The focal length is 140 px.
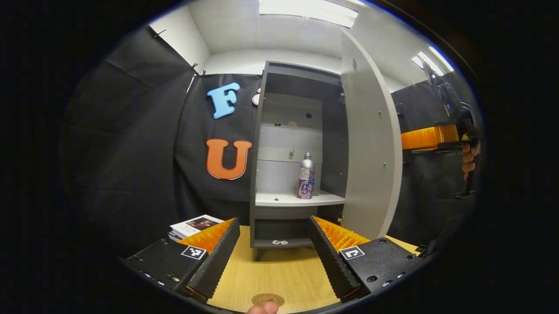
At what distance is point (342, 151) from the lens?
532 mm

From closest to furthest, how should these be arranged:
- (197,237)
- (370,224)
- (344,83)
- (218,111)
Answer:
1. (197,237)
2. (370,224)
3. (344,83)
4. (218,111)

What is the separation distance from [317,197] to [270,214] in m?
0.29

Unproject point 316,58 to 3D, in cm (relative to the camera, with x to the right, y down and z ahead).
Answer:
(39.2, -116.3, 104.6)

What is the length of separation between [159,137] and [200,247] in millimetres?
887

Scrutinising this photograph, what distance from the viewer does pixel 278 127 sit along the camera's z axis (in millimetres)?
713

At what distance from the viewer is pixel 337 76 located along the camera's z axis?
19.60 inches

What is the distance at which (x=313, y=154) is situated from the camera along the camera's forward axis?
722mm

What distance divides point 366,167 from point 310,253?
1.651 ft

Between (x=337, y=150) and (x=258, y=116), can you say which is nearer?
(x=258, y=116)

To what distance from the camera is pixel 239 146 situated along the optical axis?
860 mm

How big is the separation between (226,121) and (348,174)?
83.0cm

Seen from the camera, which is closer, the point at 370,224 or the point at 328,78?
the point at 370,224

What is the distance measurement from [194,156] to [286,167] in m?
0.61

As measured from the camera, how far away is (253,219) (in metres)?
0.41

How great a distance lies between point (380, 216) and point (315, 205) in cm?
23.4

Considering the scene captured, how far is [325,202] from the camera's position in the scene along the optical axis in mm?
460

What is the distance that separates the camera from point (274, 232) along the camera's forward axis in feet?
1.85

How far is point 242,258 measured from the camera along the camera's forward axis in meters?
0.43

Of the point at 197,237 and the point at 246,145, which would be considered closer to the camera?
the point at 197,237

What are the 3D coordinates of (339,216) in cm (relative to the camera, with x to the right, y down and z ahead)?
(24.9, 27.0, 48.3)

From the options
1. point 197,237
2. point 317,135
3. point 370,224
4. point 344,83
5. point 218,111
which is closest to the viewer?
point 197,237

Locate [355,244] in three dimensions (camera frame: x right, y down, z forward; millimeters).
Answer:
(63, 79, 79)
